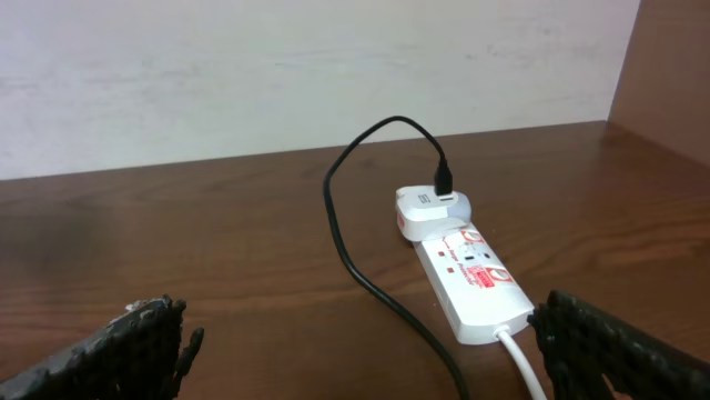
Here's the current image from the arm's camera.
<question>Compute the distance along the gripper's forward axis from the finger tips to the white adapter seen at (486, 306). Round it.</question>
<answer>6 in.</answer>
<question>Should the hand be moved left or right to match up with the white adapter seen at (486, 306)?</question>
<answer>Right.</answer>
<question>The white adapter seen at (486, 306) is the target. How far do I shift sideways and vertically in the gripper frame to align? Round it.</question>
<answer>Right: 4 in, then down: 5 in.</answer>
